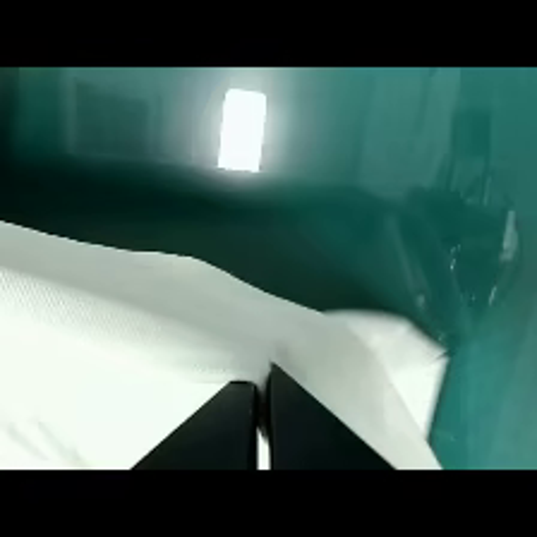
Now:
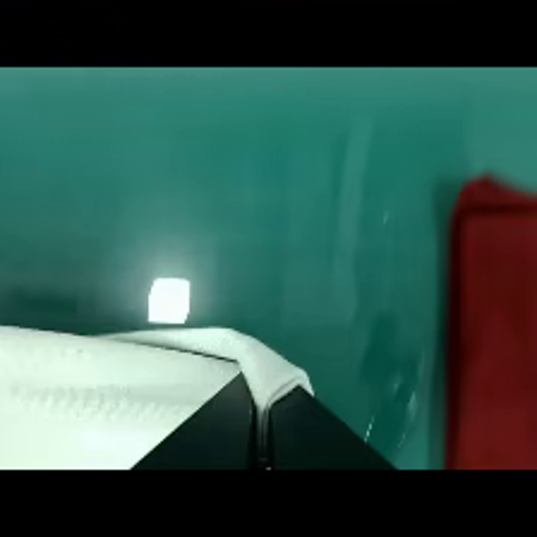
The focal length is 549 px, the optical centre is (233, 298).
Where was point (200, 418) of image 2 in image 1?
on the gripper
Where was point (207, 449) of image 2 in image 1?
on the gripper
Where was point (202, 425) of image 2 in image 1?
on the gripper
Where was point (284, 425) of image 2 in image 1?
on the gripper
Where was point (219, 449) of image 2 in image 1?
on the gripper
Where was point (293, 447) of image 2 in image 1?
on the gripper
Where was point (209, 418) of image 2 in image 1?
on the gripper
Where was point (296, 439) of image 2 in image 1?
on the gripper
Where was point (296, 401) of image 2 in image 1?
on the gripper
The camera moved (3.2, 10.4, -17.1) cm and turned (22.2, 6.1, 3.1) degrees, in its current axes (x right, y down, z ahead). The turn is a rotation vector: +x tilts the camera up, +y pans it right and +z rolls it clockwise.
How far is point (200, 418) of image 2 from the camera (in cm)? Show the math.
Match in image 1: it moves with the camera, so can't triangulate
Estimated depth ~ 12.5 cm
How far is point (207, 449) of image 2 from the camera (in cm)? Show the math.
Match in image 1: it moves with the camera, so can't triangulate
Estimated depth ~ 11.2 cm
